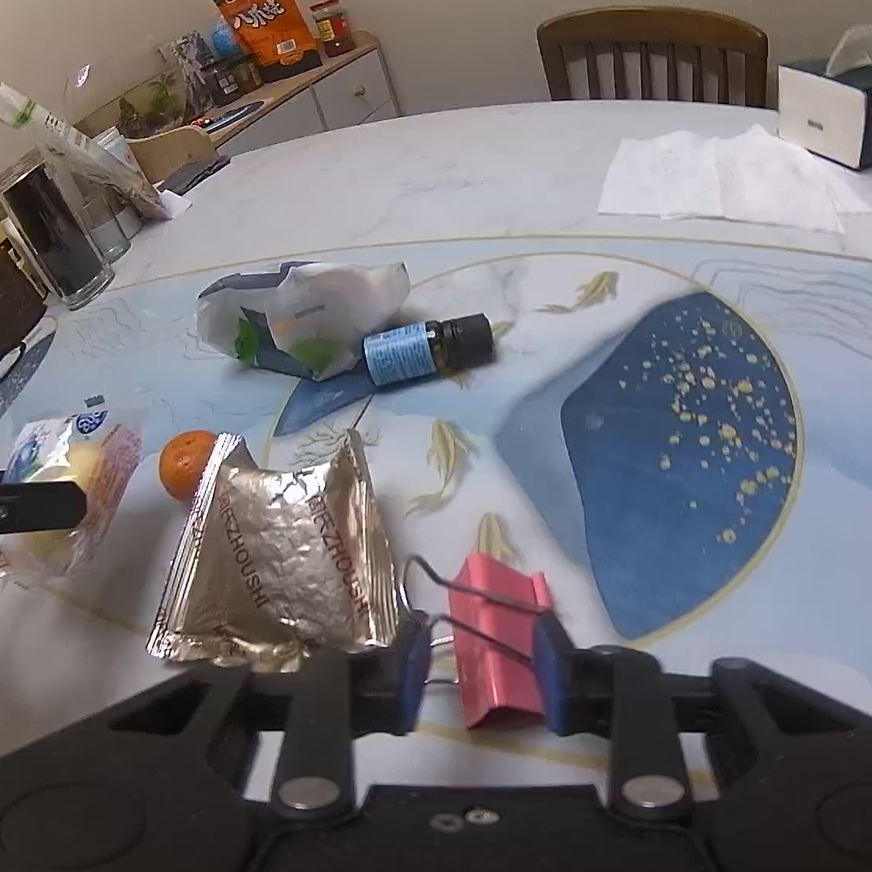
Q: Pretend the robot grabs the small orange ball and brings it to the small dark bottle. Does the gripper carry it left or right in the frame?
A: right
Q: Would the robot find the small dark bottle too wide for its fingers, which open to 0.013 m?
A: Yes
Q: Going by the image alone, is the small orange ball on the right or the left of the pink binder clip?
A: left
Q: Picture-wise, is the small orange ball up or down from the pink binder clip?
A: up
